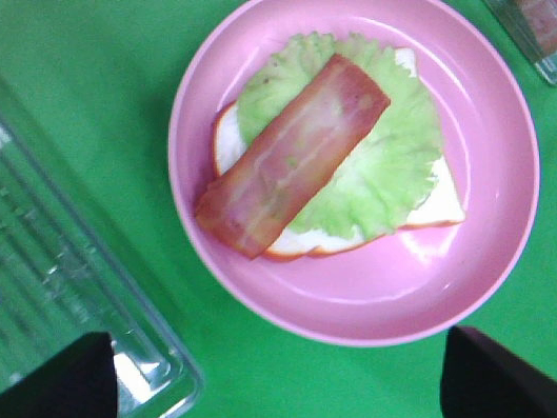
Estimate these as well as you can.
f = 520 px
Prompt: how far is the bacon strip near (249, 204) off the gripper centerline, left or right, in inches? Answer in JSON. Use signs: + is right.
Response: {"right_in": -0.5}

Prompt: The plate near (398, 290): left or right of the hand? Answer in JSON.
Response: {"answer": "right"}

Prompt: If the end effector travels 3 inches straight along where it's pointed, does it stop short of the bacon strip near (249, 204)? Answer in JSON.
Response: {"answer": true}

